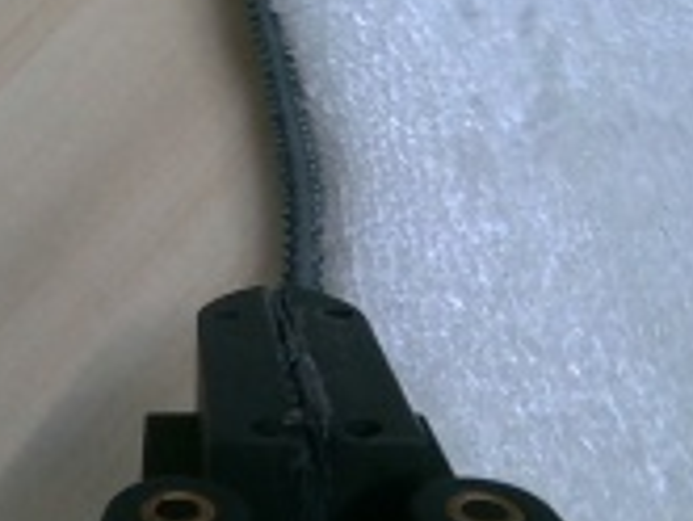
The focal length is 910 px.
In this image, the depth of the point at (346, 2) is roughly 6 inches.
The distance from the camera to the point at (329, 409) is 3 inches.
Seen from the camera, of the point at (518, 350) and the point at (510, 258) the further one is the point at (510, 258).
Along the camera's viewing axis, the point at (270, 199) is 6 inches out.
